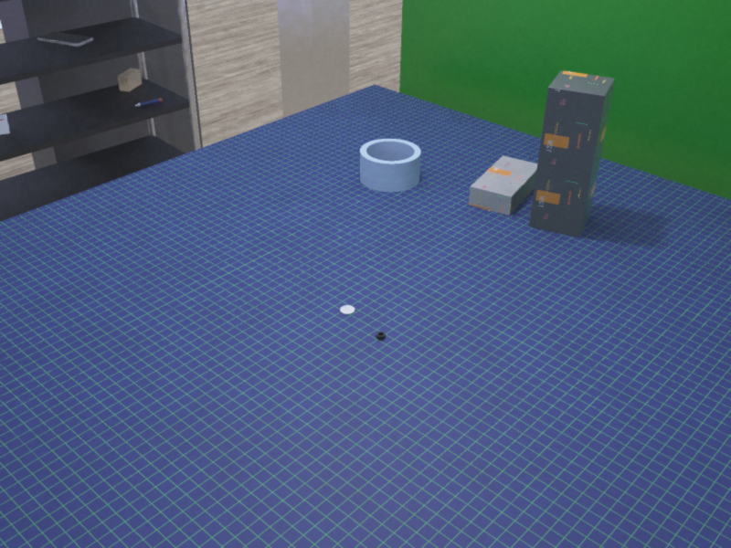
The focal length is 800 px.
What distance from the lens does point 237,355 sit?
90.2 centimetres

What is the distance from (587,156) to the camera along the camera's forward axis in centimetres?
106.7

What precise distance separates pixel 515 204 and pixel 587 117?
0.194 meters

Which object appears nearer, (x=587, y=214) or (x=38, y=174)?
(x=587, y=214)

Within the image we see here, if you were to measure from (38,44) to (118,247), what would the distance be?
4.428ft

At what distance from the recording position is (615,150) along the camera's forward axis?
1.440 m

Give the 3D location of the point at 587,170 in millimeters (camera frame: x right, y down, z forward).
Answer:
(299, -139, 1076)

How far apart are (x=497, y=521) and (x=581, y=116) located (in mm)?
565

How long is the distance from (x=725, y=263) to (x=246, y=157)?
75.8 centimetres

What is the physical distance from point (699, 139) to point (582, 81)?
0.378m

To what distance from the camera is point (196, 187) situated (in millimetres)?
1251

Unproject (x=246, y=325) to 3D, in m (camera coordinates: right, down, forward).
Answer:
(-0.141, 0.061, 0.950)

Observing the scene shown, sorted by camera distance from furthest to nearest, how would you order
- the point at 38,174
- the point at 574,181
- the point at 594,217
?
the point at 38,174, the point at 594,217, the point at 574,181

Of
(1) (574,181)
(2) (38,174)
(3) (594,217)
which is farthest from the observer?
(2) (38,174)

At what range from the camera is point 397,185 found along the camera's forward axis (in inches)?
48.82

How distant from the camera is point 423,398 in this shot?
84.5 cm

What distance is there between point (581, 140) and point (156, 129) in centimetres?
205.0

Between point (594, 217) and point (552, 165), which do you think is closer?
point (552, 165)

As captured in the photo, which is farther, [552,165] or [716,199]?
[716,199]

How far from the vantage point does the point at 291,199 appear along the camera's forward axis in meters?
1.220

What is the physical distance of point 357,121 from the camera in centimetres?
148.6

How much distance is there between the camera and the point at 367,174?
1.246m

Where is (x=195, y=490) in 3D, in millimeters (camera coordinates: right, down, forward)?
(-157, 199, 737)
